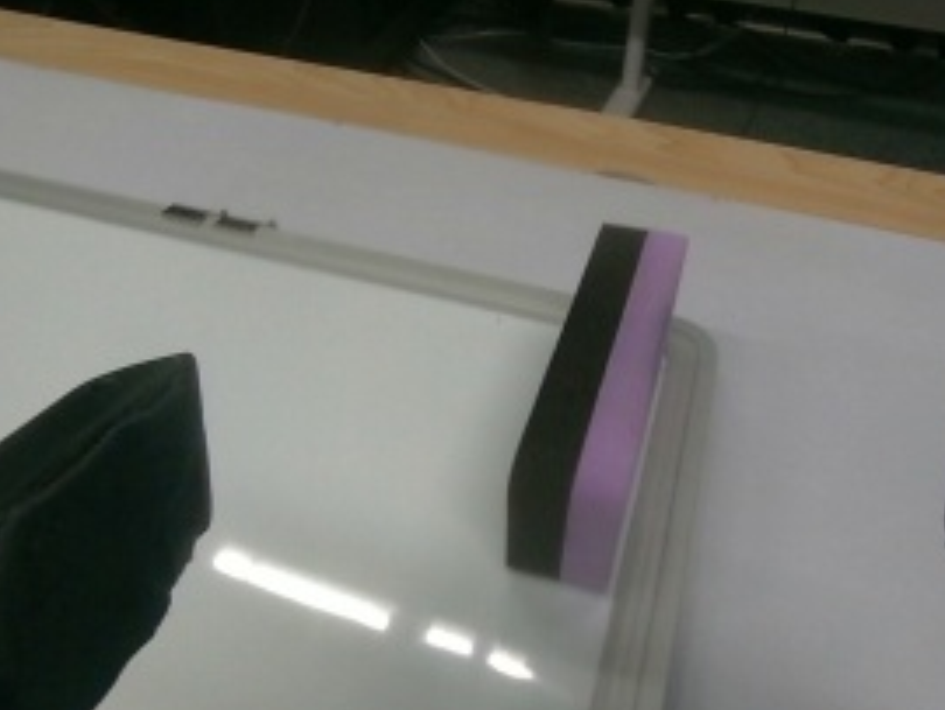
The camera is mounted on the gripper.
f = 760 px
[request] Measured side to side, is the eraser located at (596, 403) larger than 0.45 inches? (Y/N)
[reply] Y
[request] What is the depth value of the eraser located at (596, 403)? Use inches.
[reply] It's roughly 7.6 inches from the lens.
